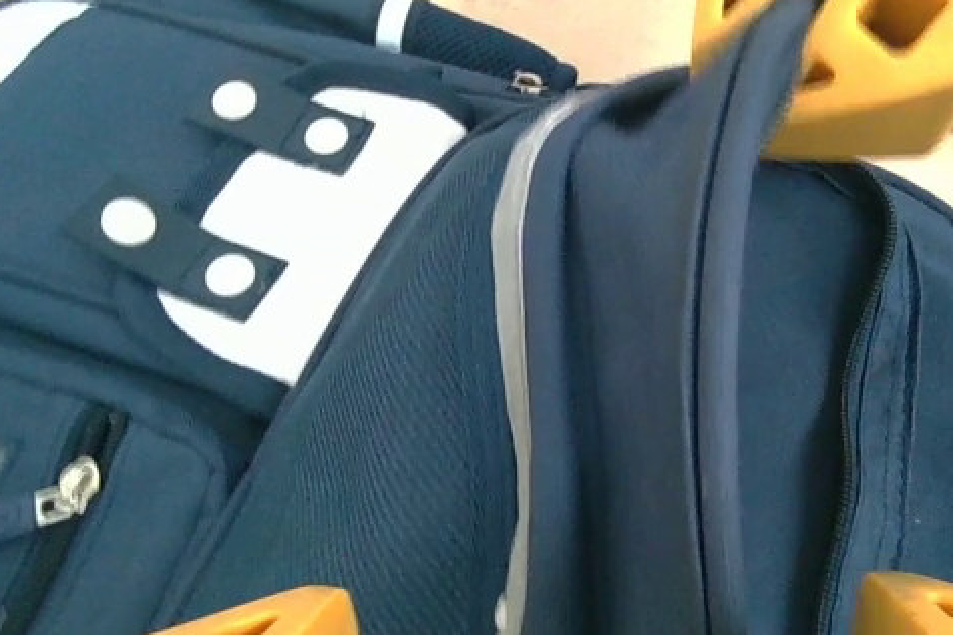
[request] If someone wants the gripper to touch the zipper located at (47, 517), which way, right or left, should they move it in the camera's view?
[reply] left
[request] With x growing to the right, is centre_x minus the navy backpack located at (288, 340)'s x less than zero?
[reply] no
